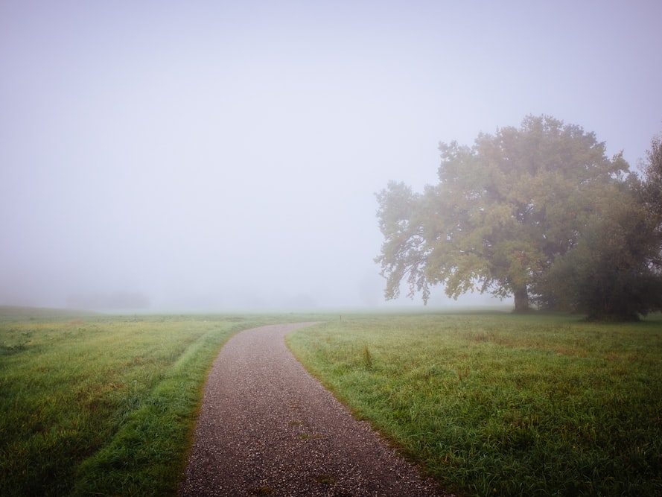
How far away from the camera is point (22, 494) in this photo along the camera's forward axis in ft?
14.6

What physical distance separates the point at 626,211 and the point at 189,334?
1320 inches

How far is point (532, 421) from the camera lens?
20.6 feet

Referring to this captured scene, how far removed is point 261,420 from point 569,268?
94.4 ft

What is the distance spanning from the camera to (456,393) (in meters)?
7.90

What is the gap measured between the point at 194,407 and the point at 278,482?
4470mm

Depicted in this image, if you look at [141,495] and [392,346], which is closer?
[141,495]

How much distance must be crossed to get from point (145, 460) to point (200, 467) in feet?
4.22

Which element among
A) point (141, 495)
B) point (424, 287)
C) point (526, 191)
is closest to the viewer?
point (141, 495)

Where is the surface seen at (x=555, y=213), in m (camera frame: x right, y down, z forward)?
(22.66, -3.50, 29.40)

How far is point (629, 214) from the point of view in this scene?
73.4ft

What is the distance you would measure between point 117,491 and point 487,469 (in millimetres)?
6031

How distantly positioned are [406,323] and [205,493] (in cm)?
2409

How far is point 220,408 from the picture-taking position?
7740 mm

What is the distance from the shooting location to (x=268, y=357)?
13766 mm

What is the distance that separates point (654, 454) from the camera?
4901mm

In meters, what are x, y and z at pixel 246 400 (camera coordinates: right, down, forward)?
(-2.39, 4.33, 8.27)

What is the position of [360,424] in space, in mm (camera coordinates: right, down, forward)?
(692, 4058, 6703)

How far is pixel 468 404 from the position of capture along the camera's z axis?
7.15m

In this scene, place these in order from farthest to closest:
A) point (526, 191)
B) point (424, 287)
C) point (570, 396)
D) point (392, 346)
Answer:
point (424, 287) → point (526, 191) → point (392, 346) → point (570, 396)

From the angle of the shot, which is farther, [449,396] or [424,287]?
[424,287]

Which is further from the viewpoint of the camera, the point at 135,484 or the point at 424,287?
the point at 424,287

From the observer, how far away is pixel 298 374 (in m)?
10.8
